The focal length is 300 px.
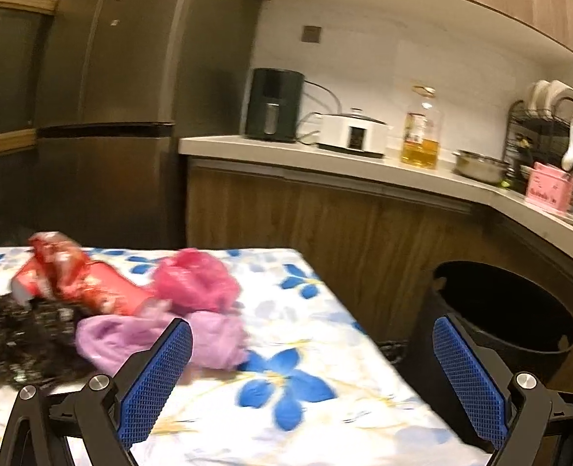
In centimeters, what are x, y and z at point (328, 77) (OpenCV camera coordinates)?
(18.0, -71.4, 122.5)

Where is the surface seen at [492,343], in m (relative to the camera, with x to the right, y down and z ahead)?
(0.186, 0.101, 0.210)

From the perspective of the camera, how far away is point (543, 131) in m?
0.929

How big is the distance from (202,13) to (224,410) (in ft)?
3.308

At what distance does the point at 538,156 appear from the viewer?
0.922 m

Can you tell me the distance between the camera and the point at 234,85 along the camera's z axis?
3.815 feet

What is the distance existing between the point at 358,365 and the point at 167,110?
801 mm

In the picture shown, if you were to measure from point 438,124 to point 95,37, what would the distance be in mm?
1314

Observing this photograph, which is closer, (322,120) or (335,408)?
(335,408)

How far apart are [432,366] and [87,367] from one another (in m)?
0.346

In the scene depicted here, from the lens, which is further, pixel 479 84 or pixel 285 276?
pixel 479 84

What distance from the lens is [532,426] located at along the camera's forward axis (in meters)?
0.040

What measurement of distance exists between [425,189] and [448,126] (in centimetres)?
66.9

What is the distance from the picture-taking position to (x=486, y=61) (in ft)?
3.391

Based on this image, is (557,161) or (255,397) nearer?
(255,397)

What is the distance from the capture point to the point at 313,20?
1149mm

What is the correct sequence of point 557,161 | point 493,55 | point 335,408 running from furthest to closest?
point 493,55 > point 557,161 > point 335,408

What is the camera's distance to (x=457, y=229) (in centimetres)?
80.5

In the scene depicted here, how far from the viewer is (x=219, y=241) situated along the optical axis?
963 mm

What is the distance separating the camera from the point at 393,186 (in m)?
0.808

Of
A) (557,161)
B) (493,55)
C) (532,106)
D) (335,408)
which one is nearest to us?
(335,408)

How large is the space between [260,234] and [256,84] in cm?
60.8

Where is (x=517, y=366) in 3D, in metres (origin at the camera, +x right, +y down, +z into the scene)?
(0.213, 0.125, 0.194)
